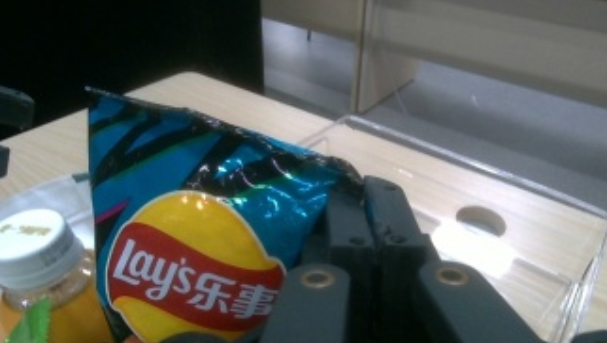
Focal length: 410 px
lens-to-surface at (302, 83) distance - 2.17 metres
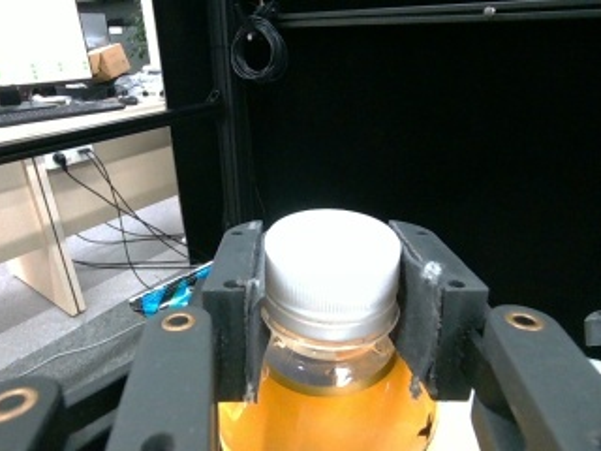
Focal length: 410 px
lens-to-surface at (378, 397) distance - 0.09 metres
